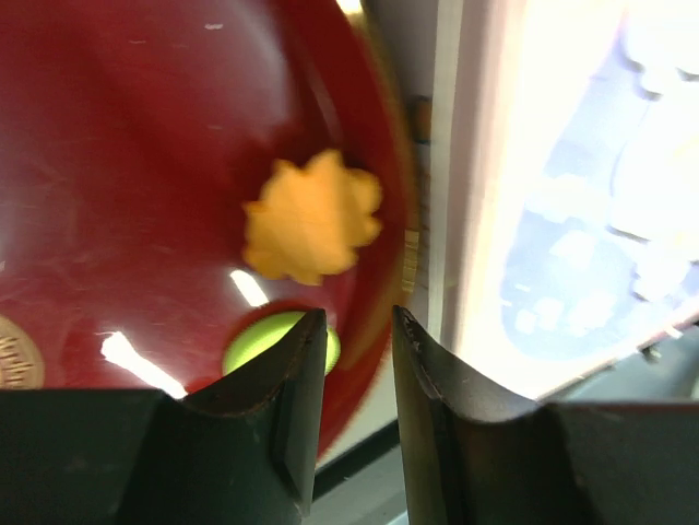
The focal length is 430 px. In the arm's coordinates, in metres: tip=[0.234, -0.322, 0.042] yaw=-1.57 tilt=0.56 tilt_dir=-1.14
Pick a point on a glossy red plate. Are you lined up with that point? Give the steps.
Glossy red plate: pixel (149, 112)
Going straight down, the gripper lands at: (327, 279)
Error right in the picture ≈ -0.045 m
Error up in the picture ≈ 0.073 m
Picture right, in the arm's axes = (cos(yaw), sin(yaw)) = (cos(-1.57), sin(-1.57)) = (0.001, -1.000)
Picture up, in the arm's axes = (-sin(yaw), cos(yaw)) = (1.000, 0.001)
Move = error right · picture right + error up · picture up = -0.045 · (0.001, -1.000) + 0.073 · (1.000, 0.001) = (0.073, 0.045) m
Target = tip + move = (0.234, -0.322) + (0.073, 0.045) = (0.307, -0.277) m
Distance to move = √(0.073² + 0.045²) = 0.086 m
Lined up (within 0.02 m)? 0.086 ≥ 0.02, so no
